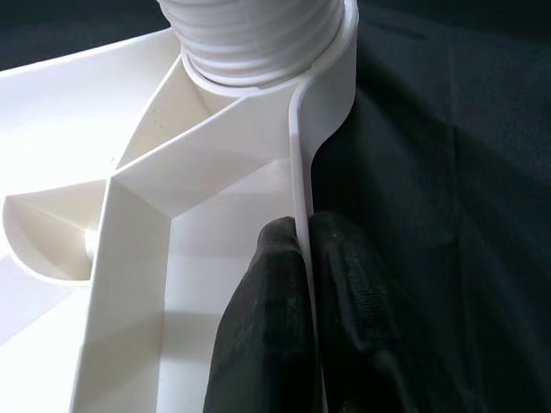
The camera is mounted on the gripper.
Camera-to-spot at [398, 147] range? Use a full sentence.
In camera coordinates, the spot at [398, 147] has a depth of 0.137 metres.
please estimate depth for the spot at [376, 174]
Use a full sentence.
From the viewpoint of this photo, the spot at [376, 174] is 0.136 metres away.
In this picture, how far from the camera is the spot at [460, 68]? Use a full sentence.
Looking through the camera, the spot at [460, 68] is about 0.142 metres away.
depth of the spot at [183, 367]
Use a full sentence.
Along the camera's viewing axis, the spot at [183, 367] is 0.128 metres out.
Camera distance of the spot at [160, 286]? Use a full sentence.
The camera's distance to the spot at [160, 286] comes out to 0.143 metres.
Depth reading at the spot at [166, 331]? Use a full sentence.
From the lens, the spot at [166, 331] is about 0.136 metres away.
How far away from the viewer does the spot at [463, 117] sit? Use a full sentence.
Looking through the camera, the spot at [463, 117] is about 0.133 metres away.
